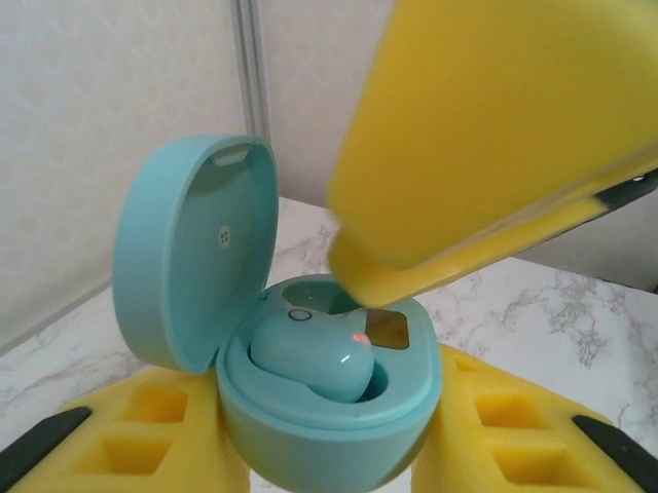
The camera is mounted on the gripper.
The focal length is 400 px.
[INFO] sensor-to-spot at (302, 277) distance (centimetres): 10.1
[INFO] the spot at (234, 108) rearward offset from the spot at (563, 162) (centimetres): 71.7
[INFO] the spot at (474, 325) range from camera (centimetres): 50.1
[INFO] further back: the spot at (572, 276) or the spot at (297, 343): spot at (572, 276)
[INFO] camera depth of the spot at (185, 252) (centimetres): 7.1
[INFO] true distance the spot at (234, 108) to the spot at (563, 162) (centimetres): 78.5
